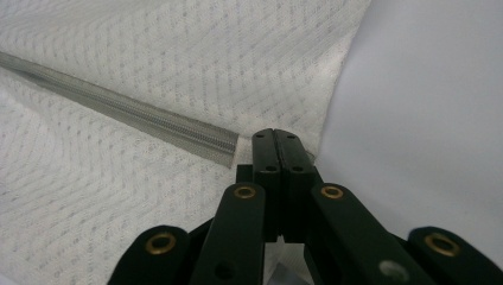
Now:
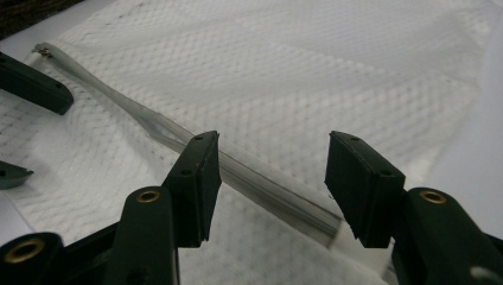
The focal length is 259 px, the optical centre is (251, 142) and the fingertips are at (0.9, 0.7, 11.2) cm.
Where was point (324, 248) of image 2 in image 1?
[224, 167]
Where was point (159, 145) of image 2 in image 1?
[48, 94]
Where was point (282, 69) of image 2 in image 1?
out of view
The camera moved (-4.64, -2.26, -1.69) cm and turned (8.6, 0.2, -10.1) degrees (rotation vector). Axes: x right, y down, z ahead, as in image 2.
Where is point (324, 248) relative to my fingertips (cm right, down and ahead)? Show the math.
Match in image 1: (224, 167)
Lens distortion: small
With the camera's turn undone = (224, 167) rotated by (-8.6, -0.2, 10.1) degrees = (215, 202)
Disparity in x = 215 - 324 = -109 px
Pixels from centre = 215 - 251 = -36 px
Depth = (focal length * move right - pixels from centre * move ahead) / disparity = (259 * (-4.64) - (-36) * (-1.69)) / (-109) = (-1201.76 - 60.84) / (-109) = -1262.6 / (-109) = 11.6 cm
Right of the camera = (x - centre x) * depth / focal length = (324 - 251) * 11.6 / 259 = 3.3 cm
Down from the camera = (y - centre y) * depth / focal length = (248 - 142) * 11.6 / 259 = 4.7 cm
Offset = (right, down, depth) - fingertips = (3.3, 4.7, 11.6) - (0.9, 0.7, 11.2) = (2.4, 4.0, 0.4) cm
Between the fingers? no
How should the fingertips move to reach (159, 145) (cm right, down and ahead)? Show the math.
Match in image 1: (48, 94)
Lens distortion: small
With the camera's turn undone = (48, 94) rotated by (-8.6, -0.2, 10.1) degrees = (60, 99)
Disparity in x = 60 - 159 = -99 px
Pixels from centre = 60 - 251 = -191 px
Depth = (focal length * move right - pixels from centre * move ahead) / disparity = (259 * (-4.64) - (-191) * (-1.69)) / (-99) = (-1201.76 - 322.79) / (-99) = -1524.55 / (-99) = 15.4 cm
Right of the camera = (x - centre x) * depth / focal length = (159 - 251) * 15.4 / 259 = -5.5 cm
Down from the camera = (y - centre y) * depth / focal length = (145 - 142) * 15.4 / 259 = 0.2 cm
Offset = (right, down, depth) - fingertips = (-5.5, 0.2, 15.4) - (0.9, 0.7, 11.2) = (-6.4, -0.5, 4.2) cm
Between the fingers? no
